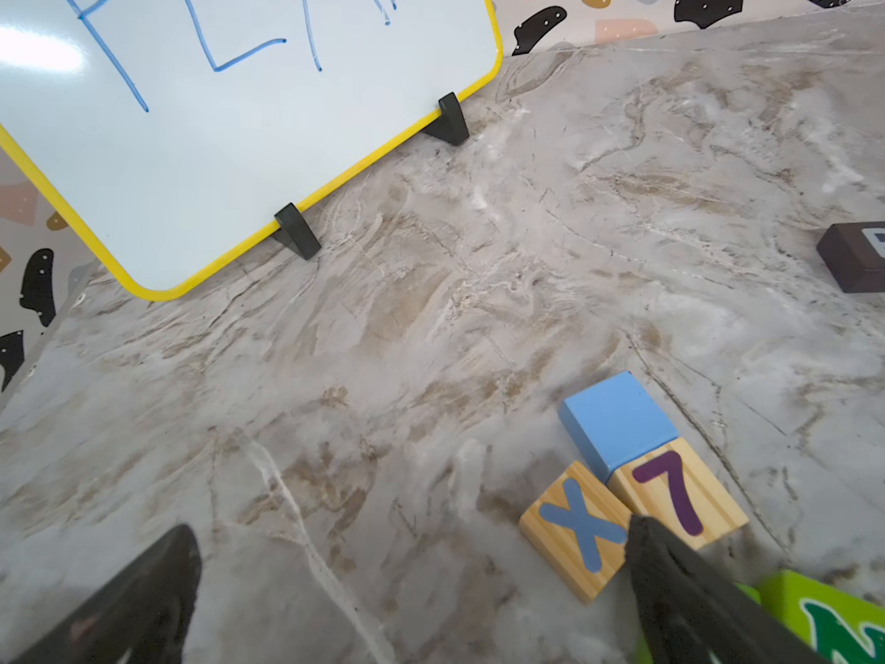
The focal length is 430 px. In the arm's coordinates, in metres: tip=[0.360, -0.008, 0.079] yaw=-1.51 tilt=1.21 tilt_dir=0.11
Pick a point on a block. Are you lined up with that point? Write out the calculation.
Block: pixel (574, 525)
Going straight down, the gripper lands at: (444, 606)
Gap right in the image: about 0.045 m
Gap up in the image: about 0.017 m
Image right, in the arm's axes = (cos(yaw), sin(yaw)) = (cos(-1.51), sin(-1.51)) = (0.061, -0.998)
Image up, in the arm's axes = (-sin(yaw), cos(yaw)) = (0.998, 0.061)
Move = gap right * image right + gap up * image up = 0.045 * (0.061, -0.998) + 0.017 * (0.998, 0.061) = (0.020, -0.044) m
Goal = tip + move = (0.360, -0.008) + (0.020, -0.044) = (0.380, -0.052) m
Distance to move = sqrt(0.020^2 + (-0.044)^2) = 0.048 m
Lined up (within 0.02 m)? 0.048 >= 0.02, so no
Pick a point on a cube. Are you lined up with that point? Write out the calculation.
Cube: pixel (616, 424)
Going straight down, the gripper lands at: (444, 606)
Gap right in the image: about 0.068 m
Gap up in the image: about 0.049 m
Image right, in the arm's axes = (cos(yaw), sin(yaw)) = (cos(-1.51), sin(-1.51)) = (0.061, -0.998)
Image up, in the arm's axes = (-sin(yaw), cos(yaw)) = (0.998, 0.061)
Move = gap right * image right + gap up * image up = 0.068 * (0.061, -0.998) + 0.049 * (0.998, 0.061) = (0.053, -0.065) m
Goal = tip + move = (0.360, -0.008) + (0.053, -0.065) = (0.413, -0.073) m
Distance to move = sqrt(0.053^2 + (-0.065)^2) = 0.084 m
Lined up (within 0.02 m)? 0.084 >= 0.02, so no
